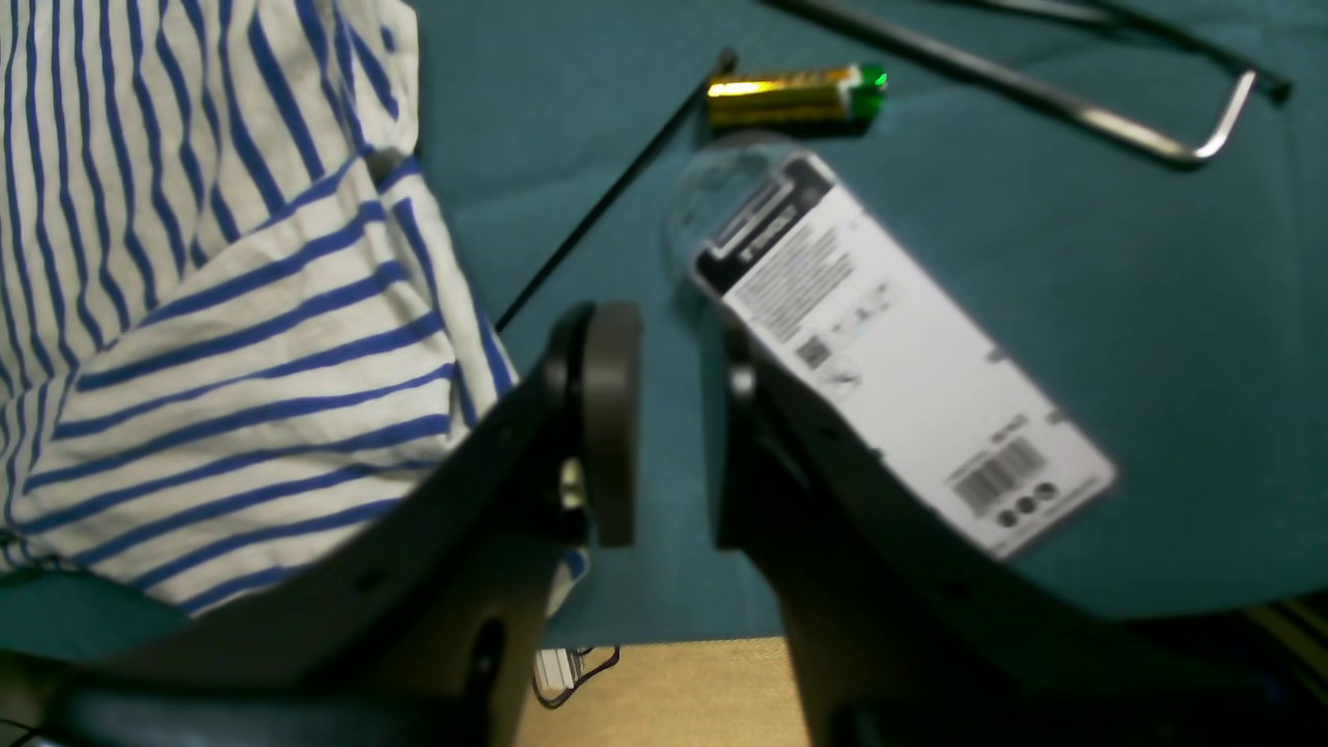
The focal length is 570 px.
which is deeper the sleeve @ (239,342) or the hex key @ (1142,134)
sleeve

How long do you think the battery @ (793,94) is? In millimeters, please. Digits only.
49

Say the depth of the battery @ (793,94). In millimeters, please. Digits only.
163

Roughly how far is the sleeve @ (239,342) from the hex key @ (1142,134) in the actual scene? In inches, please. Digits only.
11.6

